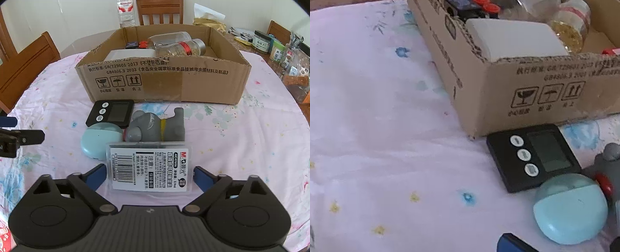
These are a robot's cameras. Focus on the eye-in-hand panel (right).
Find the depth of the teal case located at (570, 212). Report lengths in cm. 19.4 centimeters from the camera.
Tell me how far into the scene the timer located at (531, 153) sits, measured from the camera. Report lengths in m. About 0.238 meters from the camera.
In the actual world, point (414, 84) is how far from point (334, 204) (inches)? roughly 5.5 inches
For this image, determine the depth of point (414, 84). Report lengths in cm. 28.4 centimeters.
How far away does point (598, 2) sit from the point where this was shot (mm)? Around 381 millimeters.
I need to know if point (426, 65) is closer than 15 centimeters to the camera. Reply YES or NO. NO
